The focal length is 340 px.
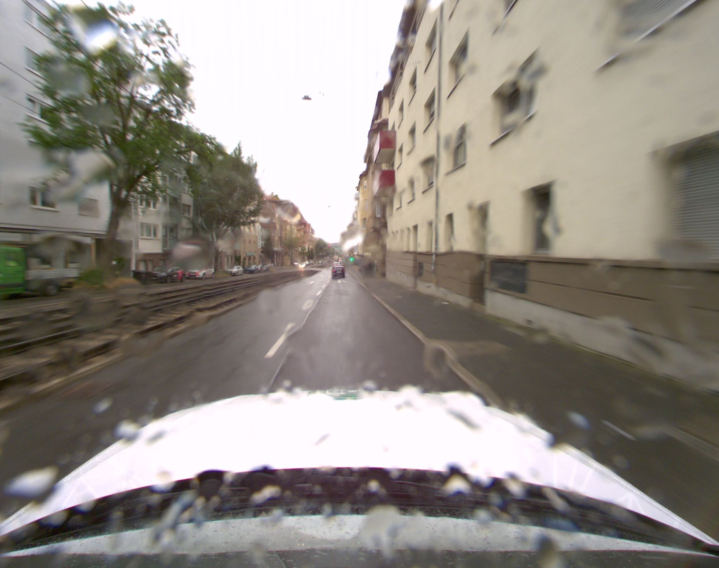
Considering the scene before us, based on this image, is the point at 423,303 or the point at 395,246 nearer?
the point at 423,303

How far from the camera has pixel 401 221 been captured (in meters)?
22.7

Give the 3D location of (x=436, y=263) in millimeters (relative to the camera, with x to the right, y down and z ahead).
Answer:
(3120, -857, 14254)

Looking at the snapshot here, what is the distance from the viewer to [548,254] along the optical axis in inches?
277

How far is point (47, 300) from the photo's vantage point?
13.1m

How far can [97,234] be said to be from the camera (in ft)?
78.9

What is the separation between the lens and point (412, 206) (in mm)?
19167

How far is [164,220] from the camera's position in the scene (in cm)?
3321

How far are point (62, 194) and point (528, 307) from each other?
1066 inches

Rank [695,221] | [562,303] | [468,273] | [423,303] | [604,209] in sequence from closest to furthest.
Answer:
[695,221] → [604,209] → [562,303] → [468,273] → [423,303]

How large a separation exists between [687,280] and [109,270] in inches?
991

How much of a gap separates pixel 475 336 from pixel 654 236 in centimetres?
316

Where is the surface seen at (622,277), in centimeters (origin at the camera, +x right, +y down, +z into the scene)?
(366, -10, 509)

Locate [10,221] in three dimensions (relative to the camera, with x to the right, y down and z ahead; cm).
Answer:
(-1939, -338, 1684)

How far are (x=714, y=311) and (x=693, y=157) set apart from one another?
6.17 feet

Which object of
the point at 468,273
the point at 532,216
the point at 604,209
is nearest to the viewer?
the point at 604,209

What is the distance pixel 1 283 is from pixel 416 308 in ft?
54.6

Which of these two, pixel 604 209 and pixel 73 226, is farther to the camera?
pixel 73 226

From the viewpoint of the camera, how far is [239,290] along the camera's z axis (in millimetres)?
20150

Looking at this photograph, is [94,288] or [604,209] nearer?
[604,209]

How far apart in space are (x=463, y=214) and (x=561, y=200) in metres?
4.89

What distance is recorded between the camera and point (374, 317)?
393 inches

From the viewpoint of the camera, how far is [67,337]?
6849mm
